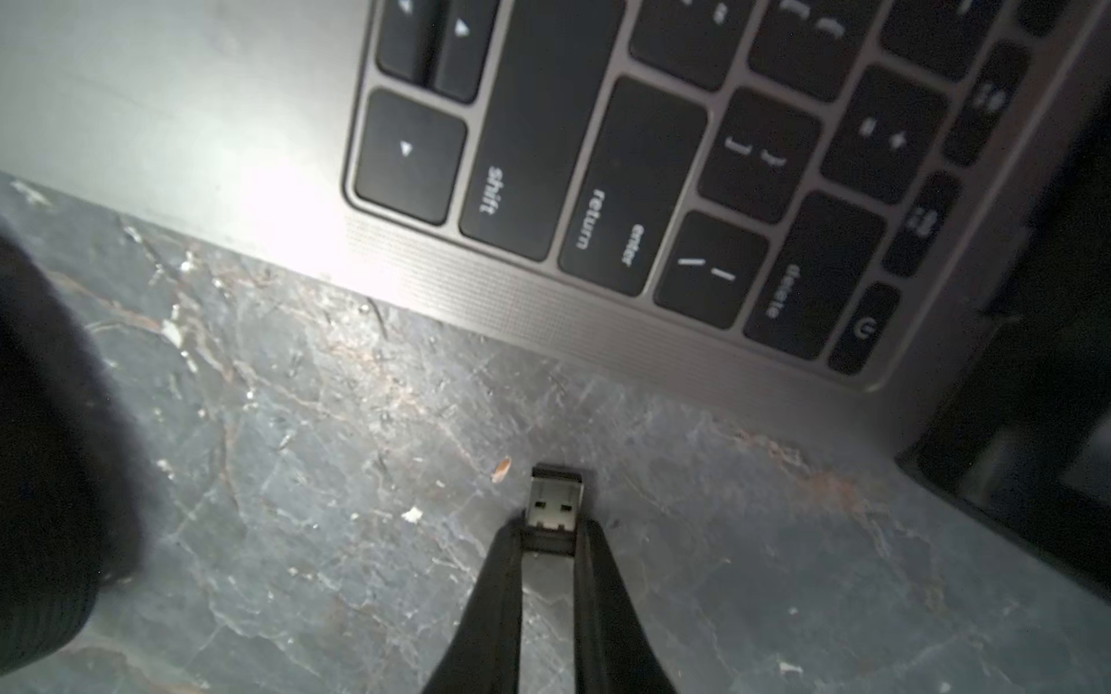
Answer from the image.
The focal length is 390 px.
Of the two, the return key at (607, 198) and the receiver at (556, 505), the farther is the receiver.
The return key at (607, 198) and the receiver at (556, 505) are 6 centimeters apart.
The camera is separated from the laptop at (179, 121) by 7 centimeters.
